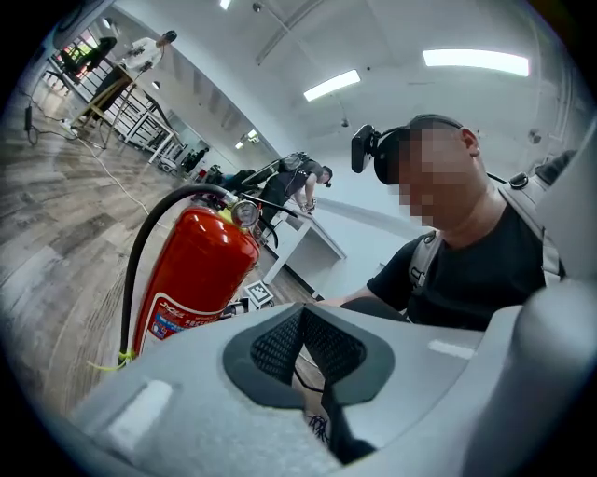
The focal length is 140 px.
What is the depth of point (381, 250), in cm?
164.7
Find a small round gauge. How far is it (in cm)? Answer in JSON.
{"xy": [245, 212], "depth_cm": 17.6}
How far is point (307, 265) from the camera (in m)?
2.188
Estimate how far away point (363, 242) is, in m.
1.837
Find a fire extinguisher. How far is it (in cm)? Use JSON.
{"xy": [210, 251], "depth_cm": 14.3}
